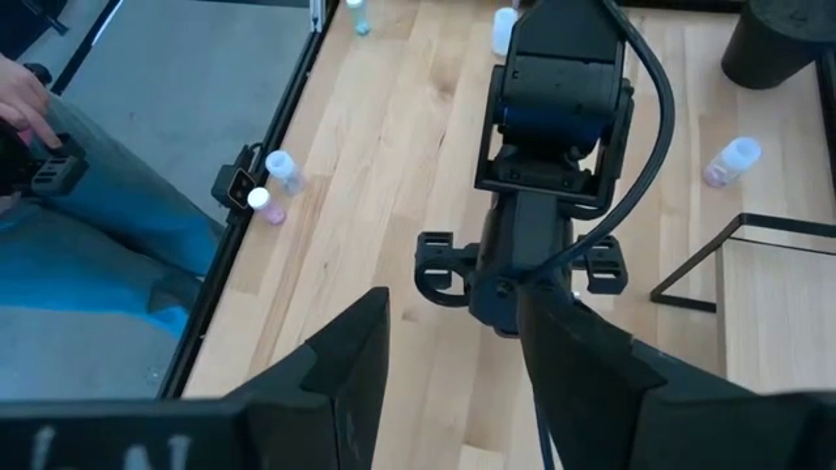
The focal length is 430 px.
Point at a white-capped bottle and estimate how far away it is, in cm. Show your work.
Pixel: (282, 169)
Opposite edges: (271, 152), (300, 191)
Size in pixels = sqrt((300 - 271)^2 + (191 - 152)^2) = 49 px
Physical size ≈ 6.6 cm
Depth = focal length * physical size / size in pixels = 430 * 6.6 / 49 = 57.9 cm
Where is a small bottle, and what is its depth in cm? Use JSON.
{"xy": [738, 156], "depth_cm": 47.2}
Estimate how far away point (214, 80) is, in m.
1.776
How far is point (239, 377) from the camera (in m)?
0.497
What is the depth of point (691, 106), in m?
0.569
